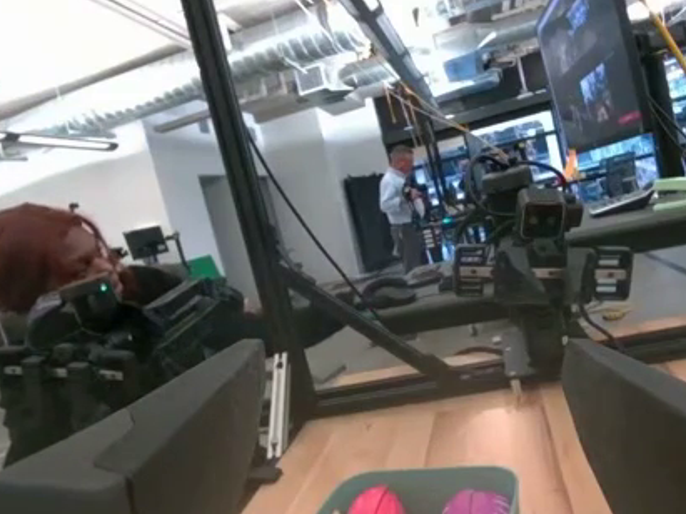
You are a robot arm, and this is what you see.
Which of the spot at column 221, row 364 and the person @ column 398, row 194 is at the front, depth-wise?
The closer one is the spot at column 221, row 364.
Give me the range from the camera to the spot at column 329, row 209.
Depth: 207.0 in.
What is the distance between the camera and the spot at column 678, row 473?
2.8 in or so.
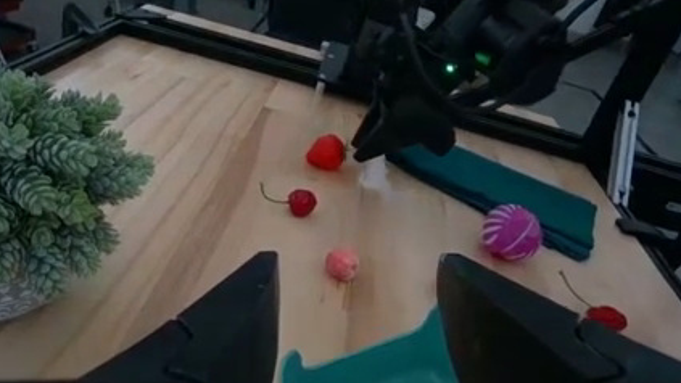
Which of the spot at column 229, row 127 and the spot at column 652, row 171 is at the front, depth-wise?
The closer one is the spot at column 229, row 127.
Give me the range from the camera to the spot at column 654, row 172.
Depth: 31.2 in.
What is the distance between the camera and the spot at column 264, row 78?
30.0 in or so.
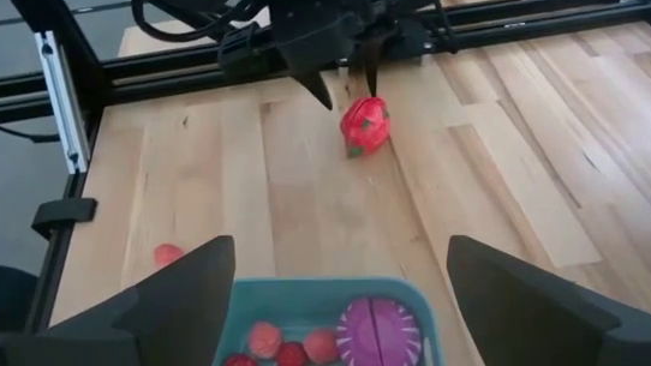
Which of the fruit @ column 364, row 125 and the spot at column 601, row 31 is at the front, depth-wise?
The closer one is the fruit @ column 364, row 125.
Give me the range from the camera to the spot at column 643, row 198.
Depth: 14.5 in.
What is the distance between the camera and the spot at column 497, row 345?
3.4 in or so.
